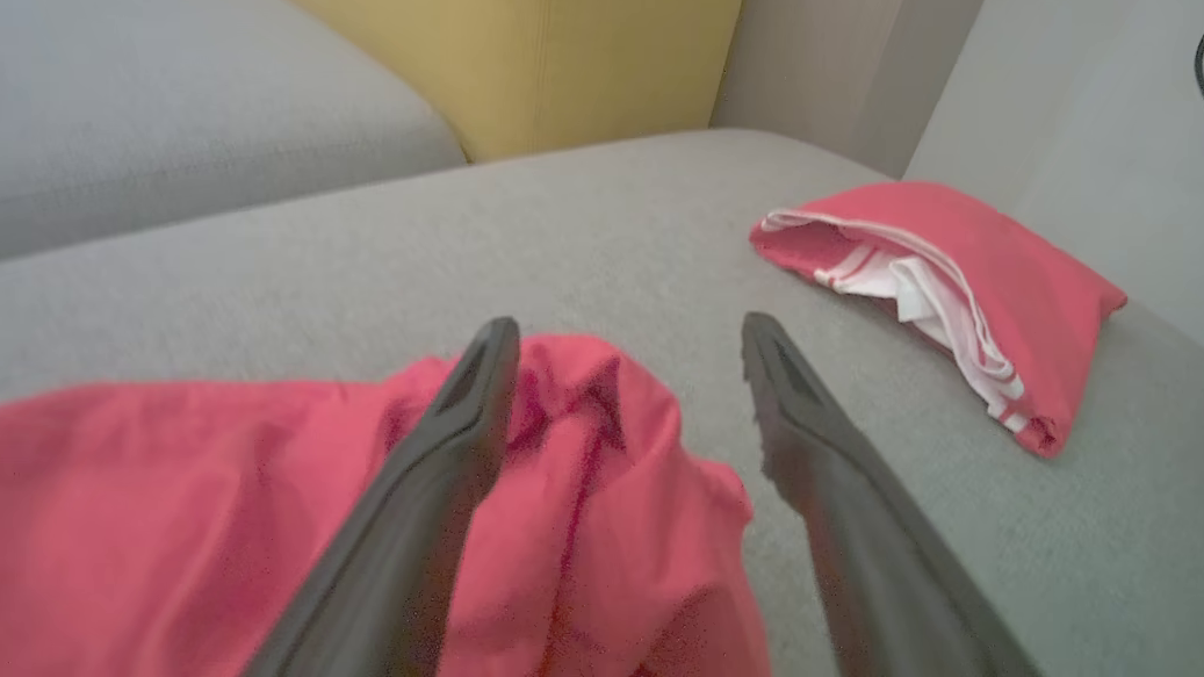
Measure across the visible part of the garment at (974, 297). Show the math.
Real size: about 16.7 cm
Opposite edges: (835, 195), (1085, 378)
Apparent size = sqrt((1085 - 835)^2 + (378 - 195)^2) = 310 px
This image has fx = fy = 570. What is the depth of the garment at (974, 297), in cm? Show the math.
Distance from the camera = focal length * real size / apparent size = 570 * 16.7 / 310 = 30.7 cm
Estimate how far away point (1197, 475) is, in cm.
27.3
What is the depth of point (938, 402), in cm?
26.9
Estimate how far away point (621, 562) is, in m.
0.098
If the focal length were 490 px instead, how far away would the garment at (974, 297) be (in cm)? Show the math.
Distance from the camera = focal length * real size / apparent size = 490 * 16.7 / 310 = 26.4 cm
